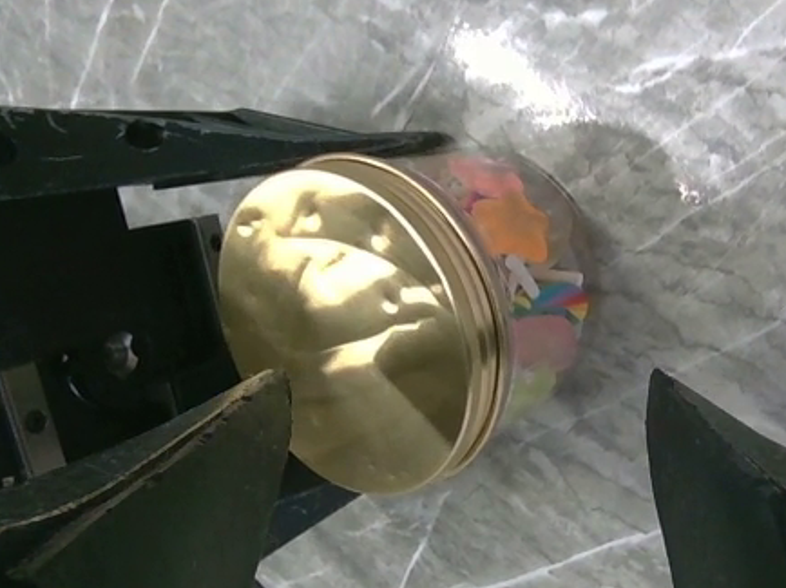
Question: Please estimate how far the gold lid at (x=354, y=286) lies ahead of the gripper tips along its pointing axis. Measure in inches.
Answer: 0.9

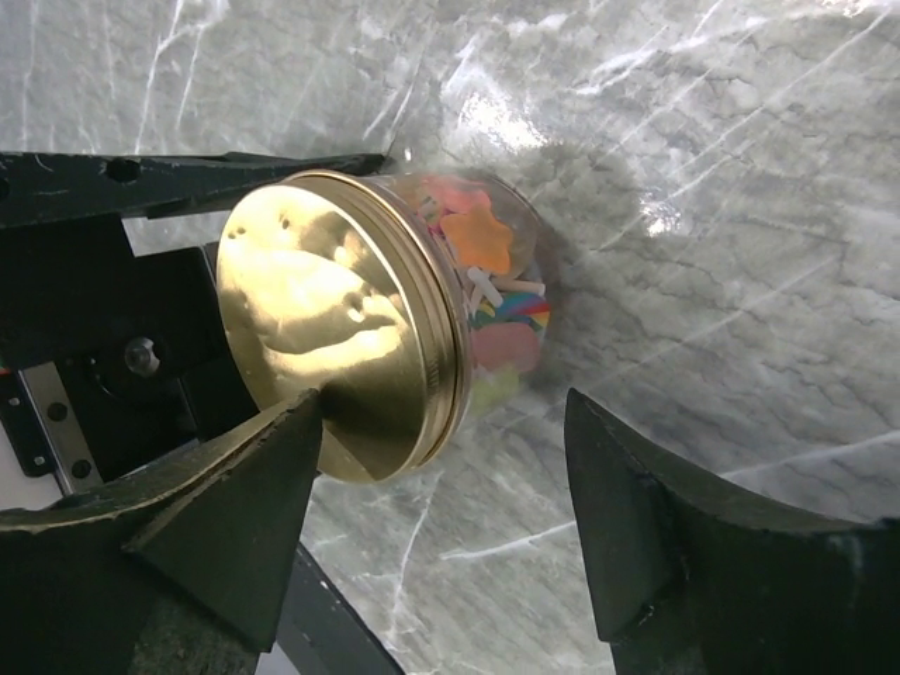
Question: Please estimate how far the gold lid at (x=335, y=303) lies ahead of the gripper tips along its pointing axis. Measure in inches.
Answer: 0.3

